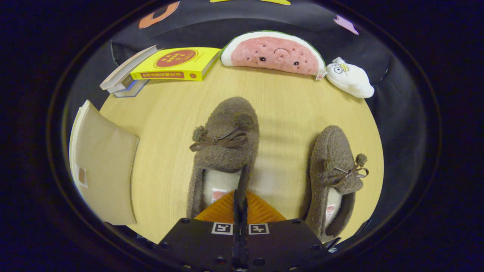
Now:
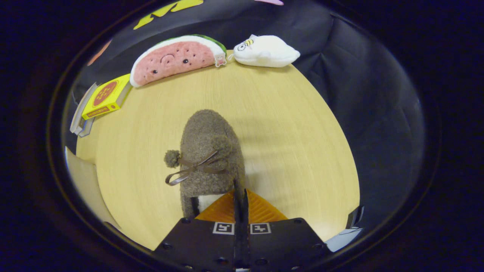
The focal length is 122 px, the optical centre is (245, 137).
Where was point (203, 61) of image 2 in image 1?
[309, 70]
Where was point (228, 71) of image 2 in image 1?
[320, 86]
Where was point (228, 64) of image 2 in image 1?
[321, 80]
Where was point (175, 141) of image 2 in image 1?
[296, 142]
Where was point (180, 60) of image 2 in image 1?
[293, 60]
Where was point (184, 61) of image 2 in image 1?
[295, 63]
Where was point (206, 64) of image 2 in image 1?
[308, 73]
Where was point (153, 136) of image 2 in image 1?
[268, 130]
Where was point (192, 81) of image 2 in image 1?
[297, 85]
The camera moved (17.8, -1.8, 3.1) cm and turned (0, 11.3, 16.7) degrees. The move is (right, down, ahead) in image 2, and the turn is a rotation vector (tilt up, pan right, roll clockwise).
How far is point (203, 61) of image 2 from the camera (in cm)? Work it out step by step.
Same point in image 1: (309, 70)
Lens distortion: too large to triangulate
Depth ≈ 26.0 cm
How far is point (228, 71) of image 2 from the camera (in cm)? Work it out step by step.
Same point in image 1: (320, 86)
Lens distortion: too large to triangulate
Depth ≈ 30.9 cm
